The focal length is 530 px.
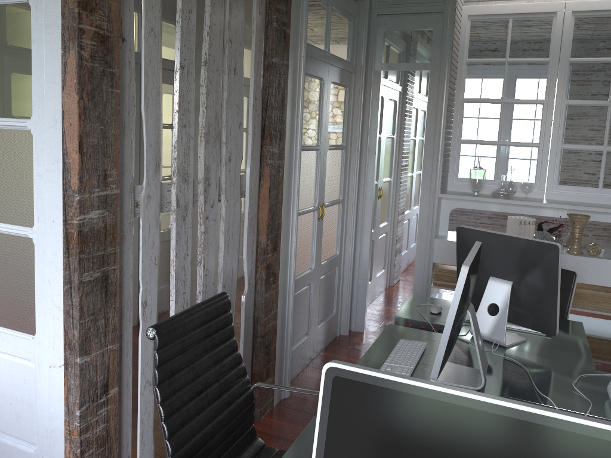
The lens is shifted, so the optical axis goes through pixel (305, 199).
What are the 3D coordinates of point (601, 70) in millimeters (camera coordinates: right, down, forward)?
(2153, -939, 3848)

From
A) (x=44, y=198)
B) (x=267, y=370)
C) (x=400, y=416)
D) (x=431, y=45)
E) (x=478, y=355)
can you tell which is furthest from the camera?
(x=431, y=45)

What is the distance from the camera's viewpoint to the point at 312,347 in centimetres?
377

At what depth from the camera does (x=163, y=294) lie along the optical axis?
15.0ft

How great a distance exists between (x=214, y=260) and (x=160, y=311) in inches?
93.4

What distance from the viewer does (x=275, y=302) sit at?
119 inches

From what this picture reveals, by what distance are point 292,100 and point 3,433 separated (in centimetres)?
211

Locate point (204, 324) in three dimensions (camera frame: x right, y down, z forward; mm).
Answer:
(-341, 423, 1793)

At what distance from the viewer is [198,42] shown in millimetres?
4536

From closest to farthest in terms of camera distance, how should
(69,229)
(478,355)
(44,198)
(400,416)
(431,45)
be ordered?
1. (400,416)
2. (69,229)
3. (478,355)
4. (44,198)
5. (431,45)

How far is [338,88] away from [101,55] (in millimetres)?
2339

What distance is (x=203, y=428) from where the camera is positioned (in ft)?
5.54

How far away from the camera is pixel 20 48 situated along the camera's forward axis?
2.05 meters

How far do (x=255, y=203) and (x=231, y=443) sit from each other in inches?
48.8

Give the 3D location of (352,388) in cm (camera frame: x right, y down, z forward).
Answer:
(8, 33, 92)

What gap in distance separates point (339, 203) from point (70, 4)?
273cm

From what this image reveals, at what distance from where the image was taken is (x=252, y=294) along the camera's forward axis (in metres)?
2.83

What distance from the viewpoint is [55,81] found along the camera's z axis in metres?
1.96

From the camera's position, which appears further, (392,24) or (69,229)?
(392,24)

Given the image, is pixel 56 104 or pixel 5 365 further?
pixel 5 365

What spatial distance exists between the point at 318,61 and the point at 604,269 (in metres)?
2.42

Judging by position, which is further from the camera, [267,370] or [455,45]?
[455,45]

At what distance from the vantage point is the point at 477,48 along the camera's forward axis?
416 centimetres
